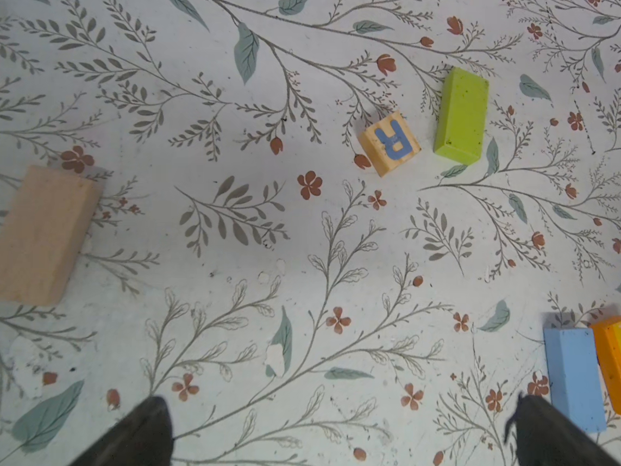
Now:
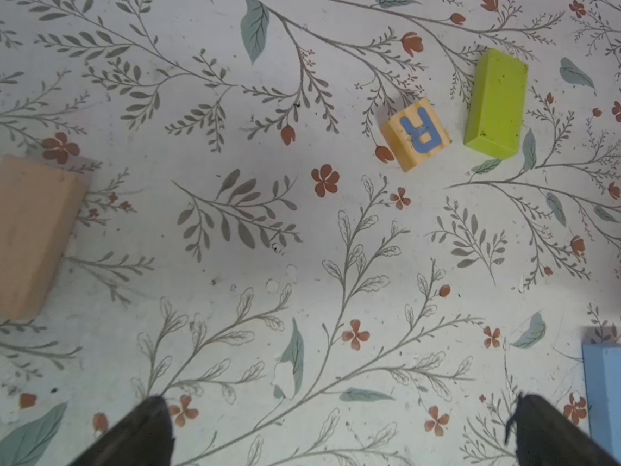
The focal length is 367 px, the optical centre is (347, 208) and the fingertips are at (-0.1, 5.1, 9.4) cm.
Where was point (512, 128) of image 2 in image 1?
[475, 137]
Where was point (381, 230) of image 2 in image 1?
[360, 228]
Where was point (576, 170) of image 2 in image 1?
[535, 173]
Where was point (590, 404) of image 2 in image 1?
[551, 382]
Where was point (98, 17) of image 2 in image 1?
[109, 46]
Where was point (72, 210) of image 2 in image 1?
[88, 213]
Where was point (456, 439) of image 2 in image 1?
[429, 412]
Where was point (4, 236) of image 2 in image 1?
[30, 236]
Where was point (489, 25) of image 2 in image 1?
[455, 47]
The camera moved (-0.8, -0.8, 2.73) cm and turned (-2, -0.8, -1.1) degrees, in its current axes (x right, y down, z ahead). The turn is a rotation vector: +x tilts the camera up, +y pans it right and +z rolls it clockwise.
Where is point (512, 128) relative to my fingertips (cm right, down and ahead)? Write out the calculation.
Match in image 1: (475, 137)
Lens distortion: small
Without the rotation = (475, 137) rotated by (2, 0.8, 1.1) degrees = (483, 126)
Parallax in x = 483 − 512 = -29 px
Pixels from centre = 483 − 347 = 136 px
Depth = (focal length × move right − pixels from centre × move ahead) / parallax = (367 × (-0.8) − 136 × 2.73) / (-29) = (-293.6 − 371.28) / (-29) = -664.88 / (-29) = 22.9 cm
Right of the camera ≈ 10.4 cm
Down from the camera ≈ -4.7 cm
From the fingertips = (right, down, depth) − fingertips = (10.4, -4.7, 22.9) − (-0.1, 5.1, 9.4) = (10.5, -9.8, 13.5) cm
Would closing now pinch that exact spot? no
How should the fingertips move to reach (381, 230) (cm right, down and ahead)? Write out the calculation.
Match in image 1: (360, 228)
Lens distortion: small
Without the rotation = (360, 228) rotated by (2, 0.8, 1.1) degrees = (365, 215)
Parallax in x = 365 − 381 = -16 px
Pixels from centre = 365 − 347 = 18 px
Depth = (focal length × move right − pixels from centre × move ahead) / parallax = (367 × (-0.8) − 18 × 2.73) / (-16) = (-293.6 − 49.14) / (-16) = -342.74 / (-16) = 21.4 cm
Right of the camera = (x − centre x) × depth / focal length = (381 − 347) × 21.4 / 367 = 2.0 cm
Down from the camera = (y − centre y) × depth / focal length = (230 − 208) × 21.4 / 367 = 1.3 cm
From the fingertips = (right, down, depth) − fingertips = (2.0, 1.3, 21.4) − (-0.1, 5.1, 9.4) = (2.1, -3.8, 12.0) cm
Would closing now pinch that exact spot? no
